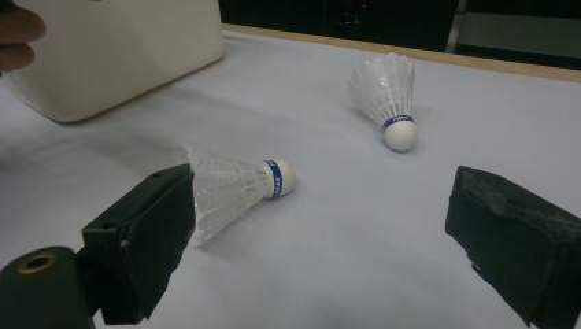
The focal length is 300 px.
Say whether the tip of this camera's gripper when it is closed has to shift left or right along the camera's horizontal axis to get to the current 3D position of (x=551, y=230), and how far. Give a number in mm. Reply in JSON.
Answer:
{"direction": "right", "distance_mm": 42}

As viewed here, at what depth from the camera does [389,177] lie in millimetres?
224

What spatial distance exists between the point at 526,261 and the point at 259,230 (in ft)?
0.491

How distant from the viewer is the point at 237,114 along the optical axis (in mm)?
309

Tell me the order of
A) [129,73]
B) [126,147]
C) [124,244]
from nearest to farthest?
1. [124,244]
2. [126,147]
3. [129,73]

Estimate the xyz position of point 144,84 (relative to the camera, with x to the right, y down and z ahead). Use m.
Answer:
(-0.168, -0.094, 0.345)

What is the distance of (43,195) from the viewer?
231mm

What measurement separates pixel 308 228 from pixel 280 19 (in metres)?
1.858

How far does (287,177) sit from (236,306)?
0.085 meters

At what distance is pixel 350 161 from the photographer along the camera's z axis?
0.241 metres

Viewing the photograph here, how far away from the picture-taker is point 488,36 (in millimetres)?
1438

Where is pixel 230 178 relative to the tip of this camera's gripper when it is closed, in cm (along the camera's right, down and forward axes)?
(-4.3, 0.0, 6.0)

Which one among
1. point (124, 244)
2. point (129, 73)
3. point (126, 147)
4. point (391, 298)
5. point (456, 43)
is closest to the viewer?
point (124, 244)

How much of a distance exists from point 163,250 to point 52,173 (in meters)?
0.248

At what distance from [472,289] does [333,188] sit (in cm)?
10.2

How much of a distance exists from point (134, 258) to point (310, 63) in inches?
14.97

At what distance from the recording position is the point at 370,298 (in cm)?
15.5

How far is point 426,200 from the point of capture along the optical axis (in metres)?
0.203

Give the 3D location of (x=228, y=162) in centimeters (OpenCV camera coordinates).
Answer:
(-3.7, -0.2, 17.9)

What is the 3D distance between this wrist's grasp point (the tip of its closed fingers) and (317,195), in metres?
0.103

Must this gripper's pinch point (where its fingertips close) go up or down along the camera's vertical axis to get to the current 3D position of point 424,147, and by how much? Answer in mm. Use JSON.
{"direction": "up", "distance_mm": 23}

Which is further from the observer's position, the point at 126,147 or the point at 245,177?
the point at 126,147

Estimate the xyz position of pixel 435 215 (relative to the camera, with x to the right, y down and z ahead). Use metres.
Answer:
(0.095, 0.033, 0.193)

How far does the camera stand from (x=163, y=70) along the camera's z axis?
356mm

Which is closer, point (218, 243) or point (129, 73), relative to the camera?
point (218, 243)

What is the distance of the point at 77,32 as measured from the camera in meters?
0.273

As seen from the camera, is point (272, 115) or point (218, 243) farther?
point (272, 115)
